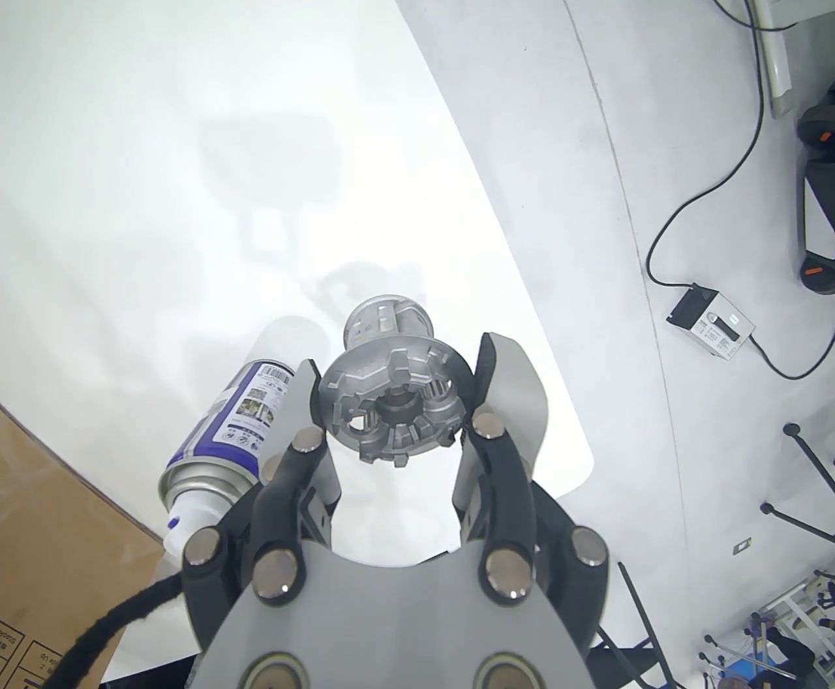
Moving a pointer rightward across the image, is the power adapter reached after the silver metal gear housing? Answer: yes
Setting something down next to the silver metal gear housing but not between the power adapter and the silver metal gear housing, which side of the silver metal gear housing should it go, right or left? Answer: left
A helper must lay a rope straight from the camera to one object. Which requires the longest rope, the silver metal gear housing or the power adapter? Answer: the power adapter
